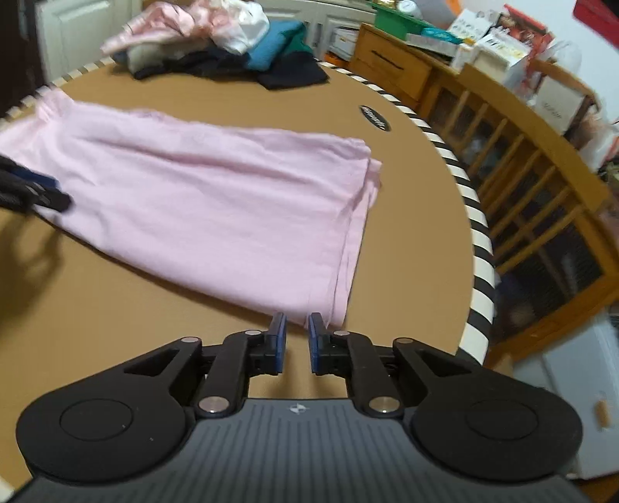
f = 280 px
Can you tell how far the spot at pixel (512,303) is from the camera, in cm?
about 63 centimetres
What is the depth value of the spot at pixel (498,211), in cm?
about 61 centimetres
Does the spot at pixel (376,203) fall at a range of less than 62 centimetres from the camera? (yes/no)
yes
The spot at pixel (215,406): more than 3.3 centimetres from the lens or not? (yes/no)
yes
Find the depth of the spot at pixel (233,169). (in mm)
about 230 millimetres
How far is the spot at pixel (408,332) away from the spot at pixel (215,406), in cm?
about 16 centimetres
